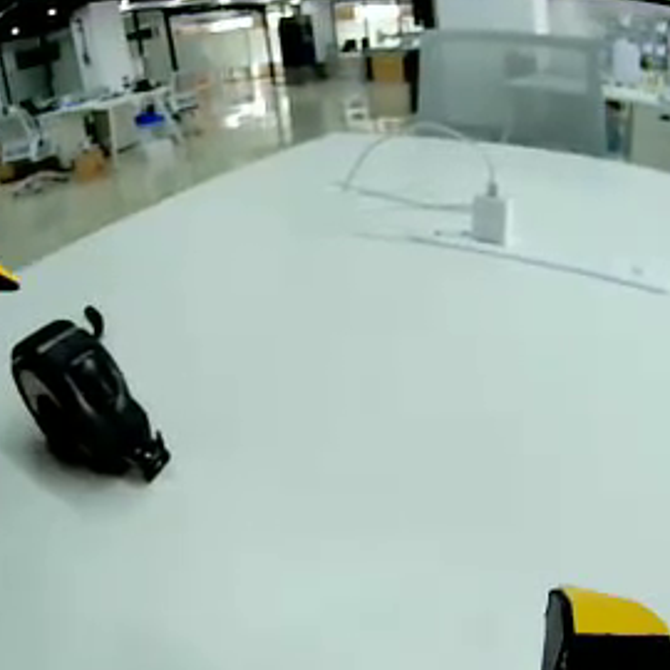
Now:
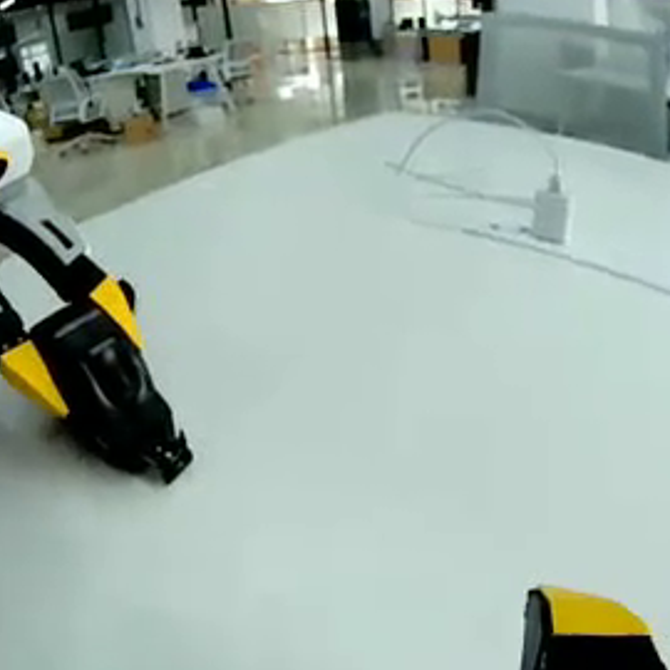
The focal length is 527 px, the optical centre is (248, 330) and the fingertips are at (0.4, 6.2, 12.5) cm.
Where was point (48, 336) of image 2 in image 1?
[32, 351]
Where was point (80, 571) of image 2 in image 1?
[71, 568]
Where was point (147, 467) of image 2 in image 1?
[129, 468]
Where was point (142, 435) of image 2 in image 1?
[123, 438]
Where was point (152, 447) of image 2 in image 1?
[132, 449]
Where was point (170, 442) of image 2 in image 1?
[148, 443]
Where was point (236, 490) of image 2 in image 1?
[218, 493]
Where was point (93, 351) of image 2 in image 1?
[74, 362]
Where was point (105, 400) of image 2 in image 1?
[88, 408]
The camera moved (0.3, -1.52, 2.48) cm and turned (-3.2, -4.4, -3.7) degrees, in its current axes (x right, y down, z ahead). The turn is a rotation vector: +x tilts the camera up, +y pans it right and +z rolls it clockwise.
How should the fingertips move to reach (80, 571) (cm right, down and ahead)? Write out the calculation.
In image 1: (71, 568)
Lens distortion: large, but it mostly cancels out here
Corrected for the turn = (71, 568) rotated by (3.2, 4.4, 3.7) degrees = (105, 518)
Shift in y = 518 - 571 = -53 px
Pixels from centre = 518 - 330 = 188 px
Depth = (focal length * move down - pixels from centre * move ahead) / shift = (527 * (-1.52) - 188 * 2.48) / (-53) = (-801.04 - 466.24) / (-53) = -1267.28 / (-53) = 23.9 cm
Right of the camera ~ -8.6 cm
Down from the camera ~ 12.3 cm
Offset = (right, down, depth) - fingertips = (-8.6, 12.3, 23.9) - (0.4, 6.2, 12.5) = (-9.0, 6.1, 11.4) cm
Would closing now pinch that exact spot? no
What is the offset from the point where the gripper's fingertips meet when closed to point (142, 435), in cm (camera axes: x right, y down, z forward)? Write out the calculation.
In image 1: (123, 438)
Lens distortion: small
Corrected for the turn = (123, 438) rotated by (3.2, 4.4, 3.7) degrees = (160, 399)
Shift in y = 399 - 435 = -36 px
Pixels from centre = 399 - 330 = 69 px
Depth = (focal length * move down - pixels from centre * move ahead) / shift = (527 * (-1.52) - 69 * 2.48) / (-36) = (-801.04 - 171.12) / (-36) = -972.16 / (-36) = 27.0 cm
Right of the camera ~ -5.6 cm
Down from the camera ~ 5.6 cm
Offset = (right, down, depth) - fingertips = (-5.6, 5.6, 27.0) - (0.4, 6.2, 12.5) = (-6.0, -0.6, 14.5) cm
Would closing now pinch that exact spot? no
